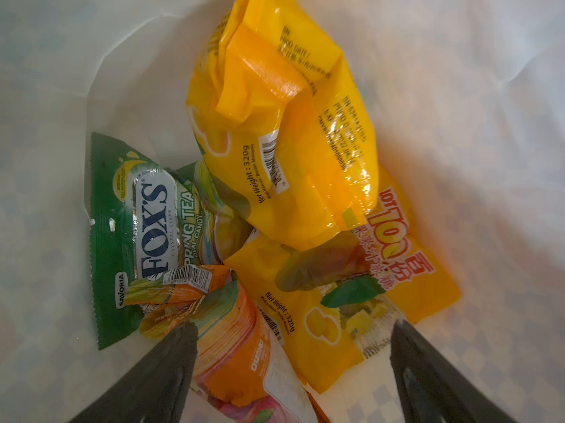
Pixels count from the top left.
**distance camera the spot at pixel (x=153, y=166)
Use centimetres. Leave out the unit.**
19

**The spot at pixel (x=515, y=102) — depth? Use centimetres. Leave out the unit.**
9

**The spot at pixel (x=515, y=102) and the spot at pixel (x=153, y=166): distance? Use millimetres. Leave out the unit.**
222

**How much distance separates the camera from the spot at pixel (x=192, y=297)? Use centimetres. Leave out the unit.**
17

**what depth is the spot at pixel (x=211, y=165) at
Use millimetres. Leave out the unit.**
159

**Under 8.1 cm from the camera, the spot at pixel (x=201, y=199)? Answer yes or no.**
no

